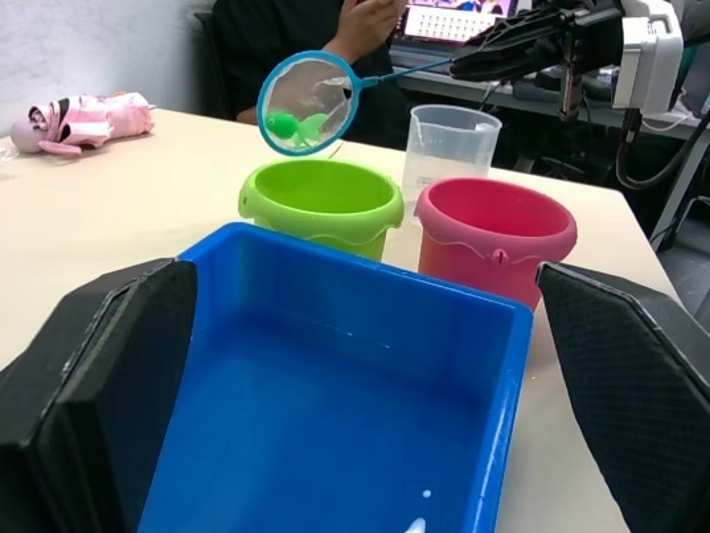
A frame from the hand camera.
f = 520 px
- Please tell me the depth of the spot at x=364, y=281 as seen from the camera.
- Roughly 314mm from the viewpoint.
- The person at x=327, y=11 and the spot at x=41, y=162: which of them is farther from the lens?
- The farther one is the person at x=327, y=11.
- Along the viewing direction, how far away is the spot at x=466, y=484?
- It's 263mm away.
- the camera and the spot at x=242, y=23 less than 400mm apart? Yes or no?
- No
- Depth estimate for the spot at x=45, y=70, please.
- 722mm, roughly.
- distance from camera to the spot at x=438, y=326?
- 304mm or so.
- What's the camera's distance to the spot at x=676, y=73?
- 280mm.
